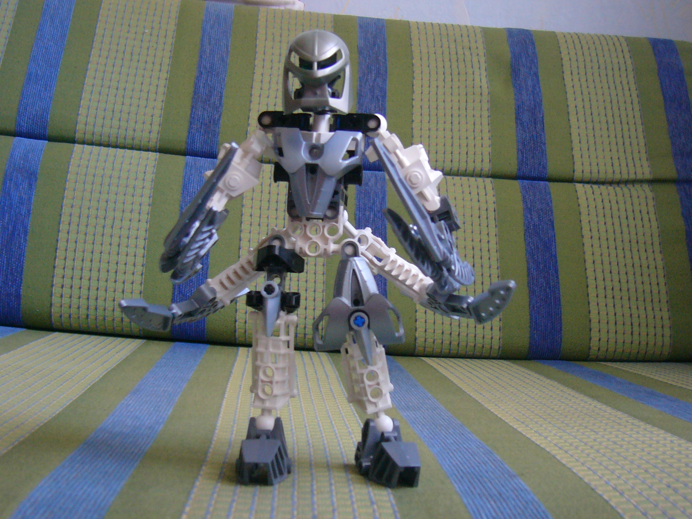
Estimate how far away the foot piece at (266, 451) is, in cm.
39.2
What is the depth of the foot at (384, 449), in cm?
39.0
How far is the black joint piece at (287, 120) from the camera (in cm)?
39.9
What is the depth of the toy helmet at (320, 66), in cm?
39.3
